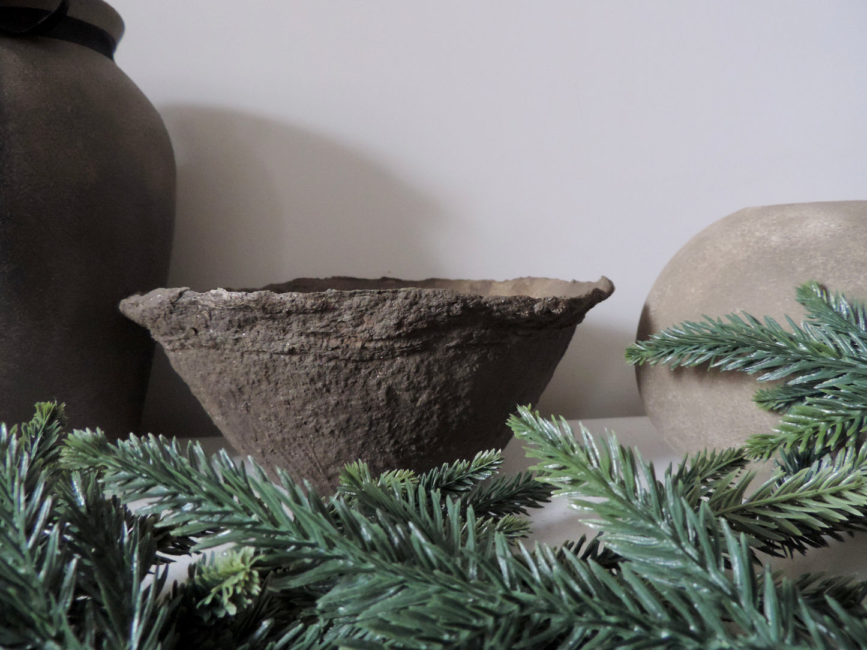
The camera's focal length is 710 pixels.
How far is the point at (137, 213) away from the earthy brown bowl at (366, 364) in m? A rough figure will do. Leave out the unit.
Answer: 0.20
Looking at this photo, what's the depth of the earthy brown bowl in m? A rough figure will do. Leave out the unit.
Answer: 0.35
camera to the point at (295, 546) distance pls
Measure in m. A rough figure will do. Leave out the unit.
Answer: 0.20
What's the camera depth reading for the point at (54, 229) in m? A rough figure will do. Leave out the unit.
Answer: 0.41
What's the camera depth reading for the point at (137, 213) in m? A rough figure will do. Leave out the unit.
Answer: 0.44
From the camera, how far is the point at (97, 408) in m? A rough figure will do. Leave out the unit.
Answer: 0.45
